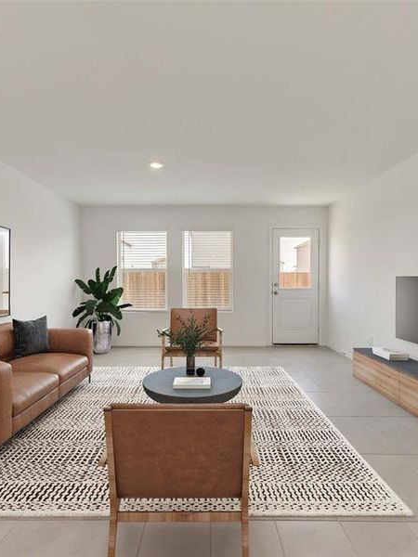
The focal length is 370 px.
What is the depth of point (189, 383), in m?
2.867
